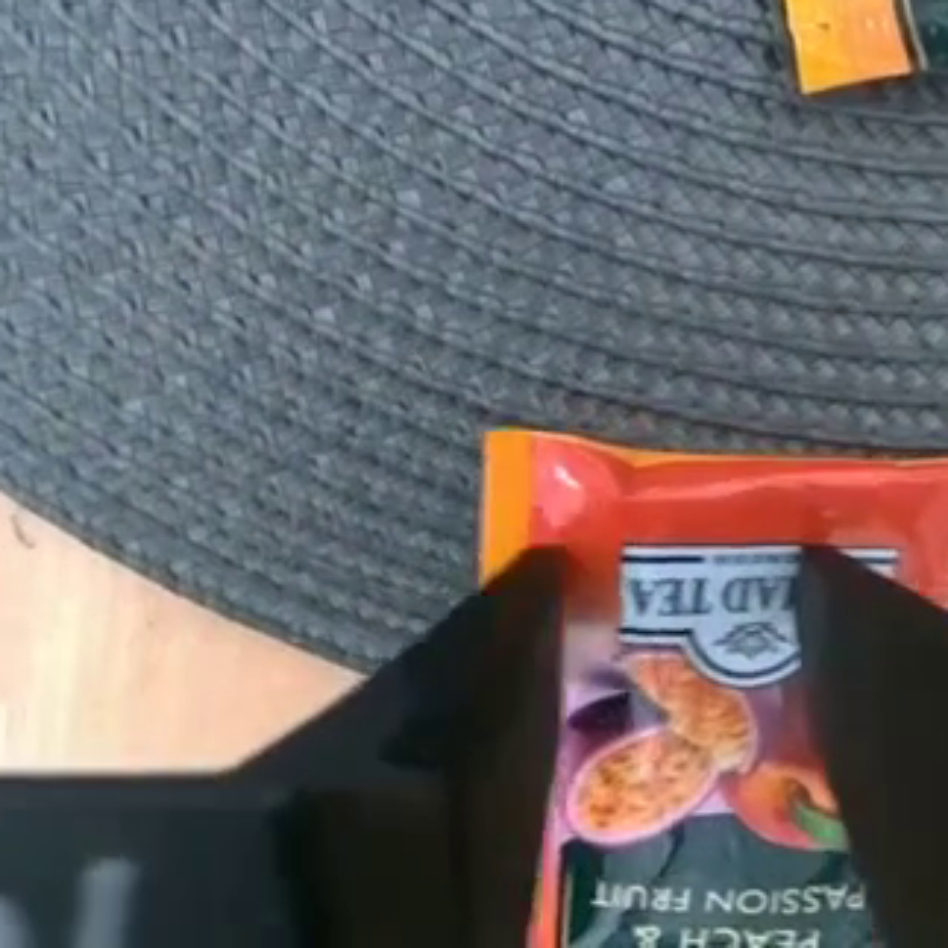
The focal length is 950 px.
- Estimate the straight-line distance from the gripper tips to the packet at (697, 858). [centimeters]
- 3.3 centimetres
